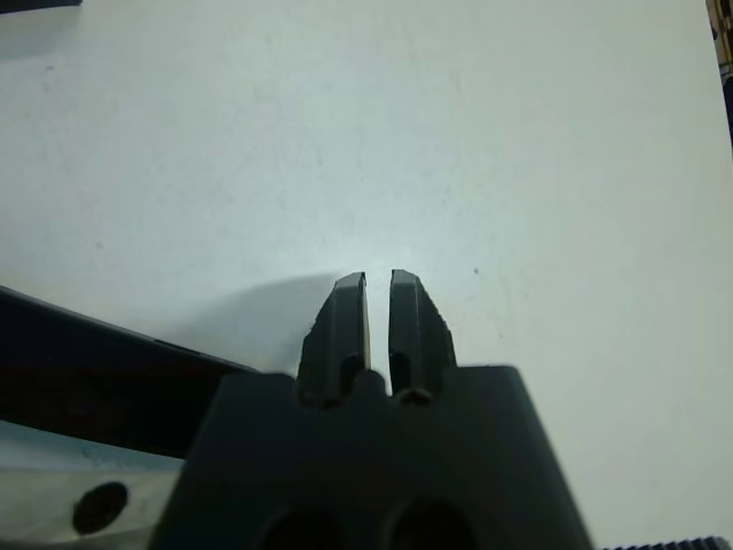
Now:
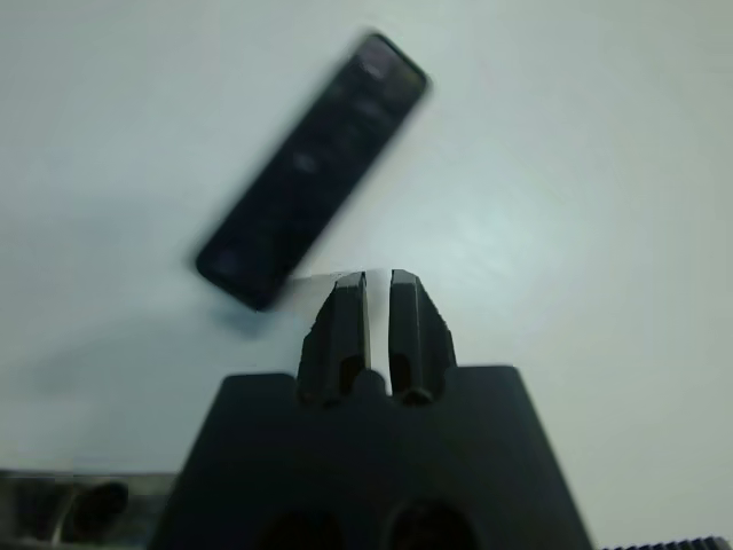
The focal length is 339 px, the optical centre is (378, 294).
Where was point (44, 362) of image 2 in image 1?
out of view
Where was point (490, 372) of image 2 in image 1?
on the gripper
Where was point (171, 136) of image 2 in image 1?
out of view
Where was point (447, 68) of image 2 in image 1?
[69, 264]
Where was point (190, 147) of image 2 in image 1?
out of view
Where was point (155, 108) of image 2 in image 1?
out of view
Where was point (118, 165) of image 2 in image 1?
out of view
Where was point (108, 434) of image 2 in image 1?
out of view
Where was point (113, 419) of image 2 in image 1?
out of view
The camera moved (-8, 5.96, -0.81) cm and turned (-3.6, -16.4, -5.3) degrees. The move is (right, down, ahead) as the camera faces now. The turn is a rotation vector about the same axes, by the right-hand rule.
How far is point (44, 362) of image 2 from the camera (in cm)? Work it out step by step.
Match in image 1: out of view, so can't triangulate
Depth ≈ 10.2 cm
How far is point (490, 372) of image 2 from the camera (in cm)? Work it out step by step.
Match in image 1: it moves with the camera, so can't triangulate
Depth ≈ 6.1 cm
